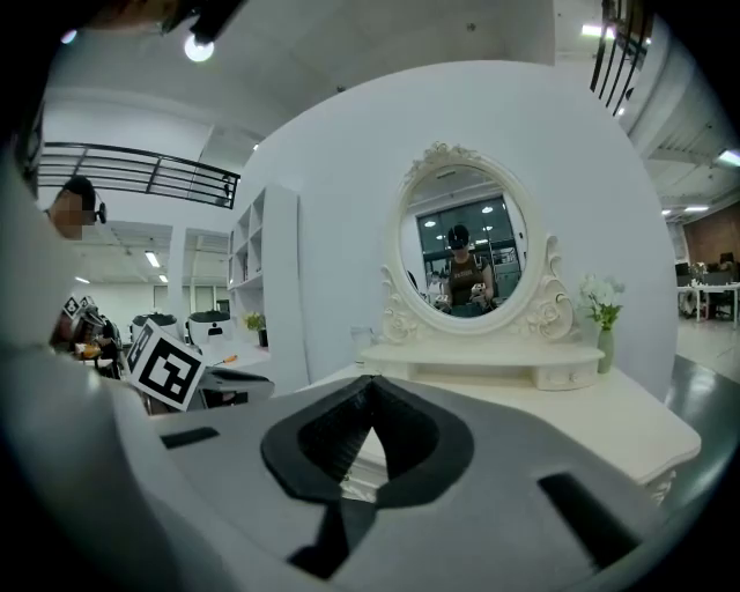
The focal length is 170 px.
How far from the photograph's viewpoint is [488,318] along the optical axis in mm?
485

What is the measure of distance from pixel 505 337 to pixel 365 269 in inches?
23.77

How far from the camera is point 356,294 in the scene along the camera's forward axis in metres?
0.823

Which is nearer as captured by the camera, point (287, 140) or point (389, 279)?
point (389, 279)

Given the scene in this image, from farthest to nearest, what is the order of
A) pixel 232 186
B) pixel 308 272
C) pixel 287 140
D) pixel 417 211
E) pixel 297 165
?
pixel 232 186 → pixel 287 140 → pixel 297 165 → pixel 308 272 → pixel 417 211

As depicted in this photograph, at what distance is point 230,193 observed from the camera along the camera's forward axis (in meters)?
2.558

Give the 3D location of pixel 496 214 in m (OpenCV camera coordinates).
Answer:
(0.418, -0.256, 0.491)

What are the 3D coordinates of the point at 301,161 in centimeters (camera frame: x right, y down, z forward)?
(-59.1, -105.8, 117.8)

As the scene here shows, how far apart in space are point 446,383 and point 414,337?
0.655 feet

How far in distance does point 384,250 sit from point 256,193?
2175 mm

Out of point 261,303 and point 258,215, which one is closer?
point 258,215

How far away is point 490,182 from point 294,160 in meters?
1.564

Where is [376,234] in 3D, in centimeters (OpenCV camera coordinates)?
(1.4, -25.0, 75.5)

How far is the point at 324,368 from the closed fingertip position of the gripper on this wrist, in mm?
1004

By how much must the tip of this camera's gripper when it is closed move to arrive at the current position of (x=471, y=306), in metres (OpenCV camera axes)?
(0.340, 0.005, 0.438)

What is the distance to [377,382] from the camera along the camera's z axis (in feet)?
0.315

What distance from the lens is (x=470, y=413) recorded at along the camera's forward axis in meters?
0.059

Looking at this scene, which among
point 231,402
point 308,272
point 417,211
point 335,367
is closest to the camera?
point 231,402

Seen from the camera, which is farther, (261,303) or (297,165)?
(261,303)

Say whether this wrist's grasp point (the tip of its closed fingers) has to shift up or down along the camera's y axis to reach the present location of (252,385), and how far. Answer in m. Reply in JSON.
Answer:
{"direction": "down", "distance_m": 0.073}

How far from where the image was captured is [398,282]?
65.1cm

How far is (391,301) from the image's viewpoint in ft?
2.208

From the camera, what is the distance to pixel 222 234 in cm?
241.7

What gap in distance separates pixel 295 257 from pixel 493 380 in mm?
1224

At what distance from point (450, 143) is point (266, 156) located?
239.9 centimetres

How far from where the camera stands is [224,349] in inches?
39.95

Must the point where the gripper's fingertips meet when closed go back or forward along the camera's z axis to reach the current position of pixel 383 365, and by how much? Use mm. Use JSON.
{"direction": "forward", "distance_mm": 448}
